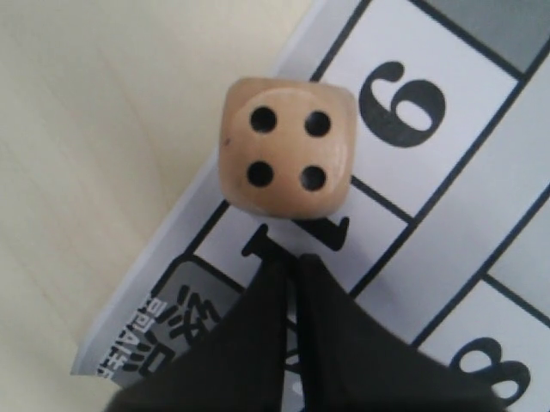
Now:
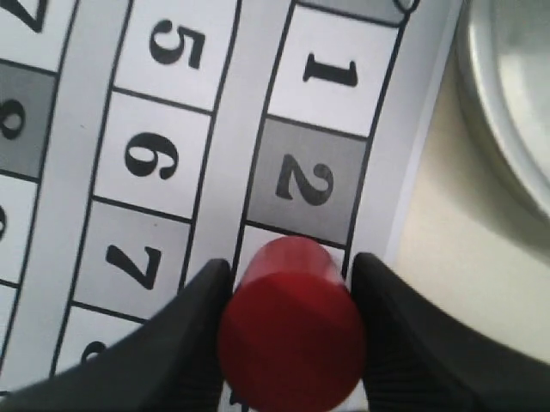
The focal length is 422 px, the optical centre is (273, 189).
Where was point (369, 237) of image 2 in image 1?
out of view
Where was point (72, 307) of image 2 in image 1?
[475, 280]
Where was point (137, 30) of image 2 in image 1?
out of view
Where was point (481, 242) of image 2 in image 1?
out of view
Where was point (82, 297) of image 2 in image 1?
[497, 272]
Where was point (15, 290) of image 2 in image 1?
[403, 225]
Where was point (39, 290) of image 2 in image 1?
[440, 239]
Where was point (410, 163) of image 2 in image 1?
out of view
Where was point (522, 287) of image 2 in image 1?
out of view
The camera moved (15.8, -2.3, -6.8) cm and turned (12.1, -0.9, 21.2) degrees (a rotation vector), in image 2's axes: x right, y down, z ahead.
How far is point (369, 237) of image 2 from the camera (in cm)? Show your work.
Match in image 1: out of view, so can't triangulate
Depth ≈ 17.9 cm
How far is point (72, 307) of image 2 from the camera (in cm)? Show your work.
Match in image 1: (475, 280)
Lens distortion: small
Without the rotation = (475, 280) rotated by (-12.1, 0.9, -21.2) degrees = (531, 290)
Parallax in x = 531 - 72 = 459 px
Pixels from centre = 531 - 273 = 258 px
Depth = (focal length × move right - pixels from centre × move ahead) / parallax = (422 × 15.8 - 258 × (-6.8)) / 459 = (6667.6 - (-1754.4)) / 459 = 8422 / 459 = 18.3 cm
